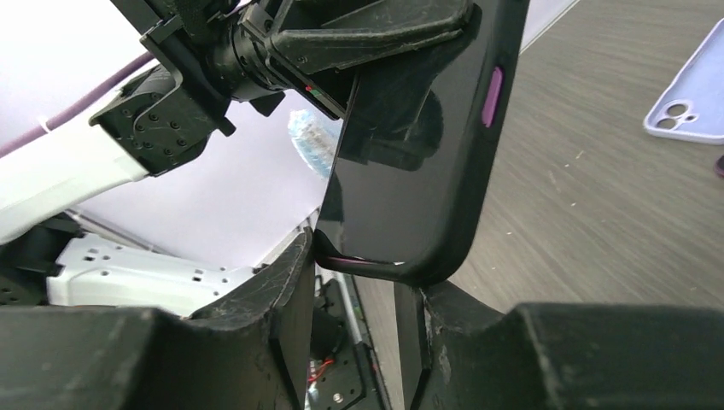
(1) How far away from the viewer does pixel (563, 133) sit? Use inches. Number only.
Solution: 17.7
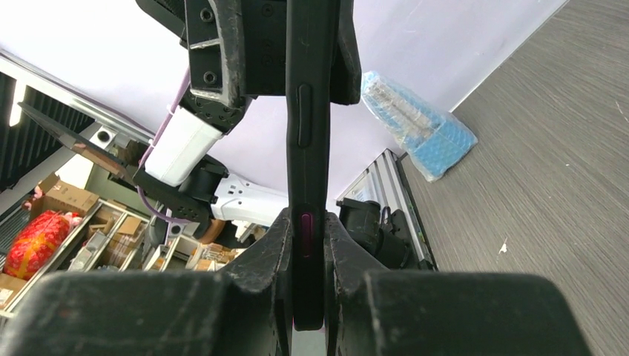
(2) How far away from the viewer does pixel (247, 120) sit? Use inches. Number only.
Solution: 29.2
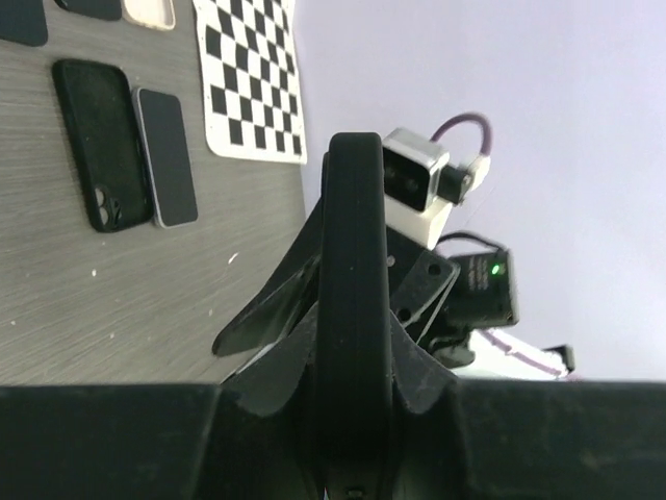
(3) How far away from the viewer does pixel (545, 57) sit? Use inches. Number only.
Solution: 29.2
